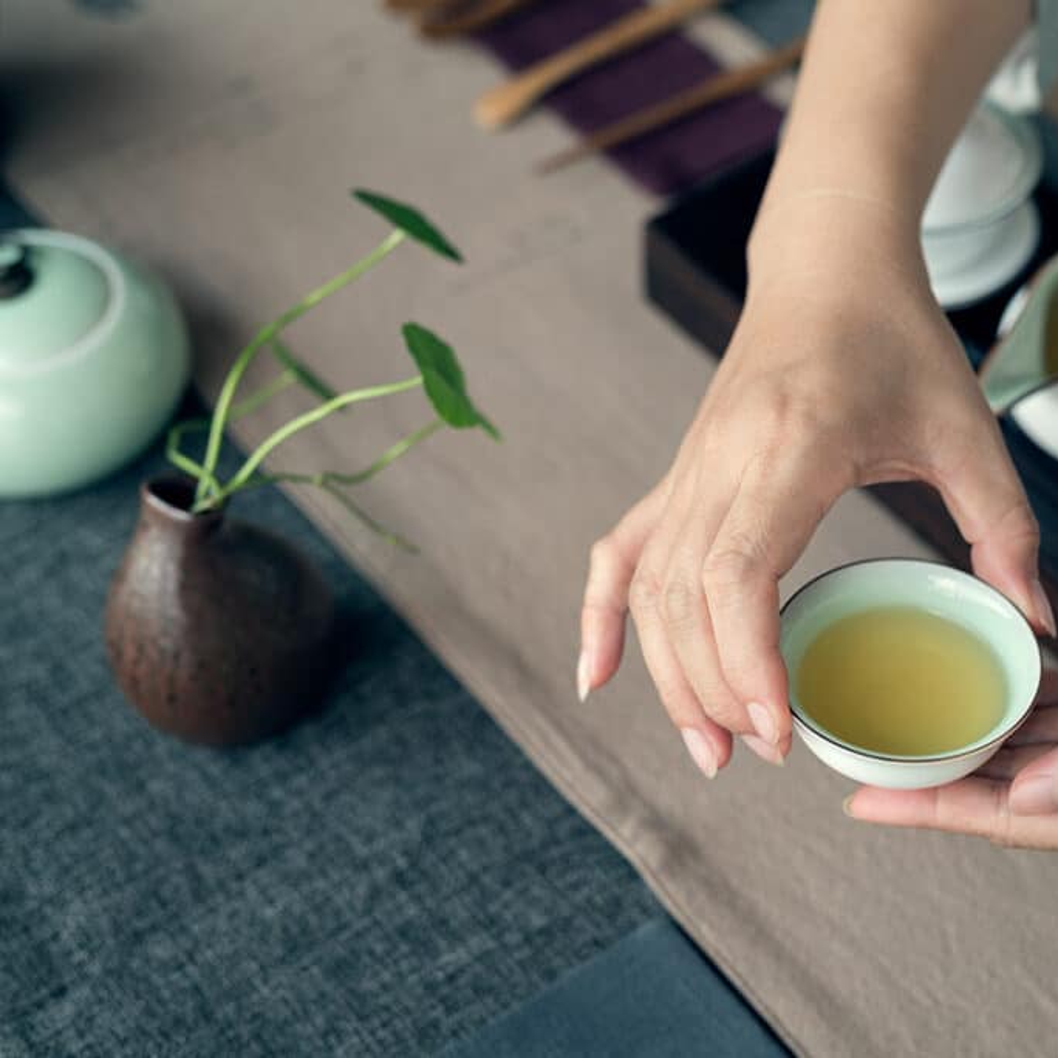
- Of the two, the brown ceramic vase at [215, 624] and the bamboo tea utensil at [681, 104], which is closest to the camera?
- The brown ceramic vase.
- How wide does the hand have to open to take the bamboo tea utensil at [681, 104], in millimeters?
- 10 millimeters.
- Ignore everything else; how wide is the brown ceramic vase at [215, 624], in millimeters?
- 70 millimeters.
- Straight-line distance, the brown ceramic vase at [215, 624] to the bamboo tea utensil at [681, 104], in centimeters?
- 34.2 centimeters.
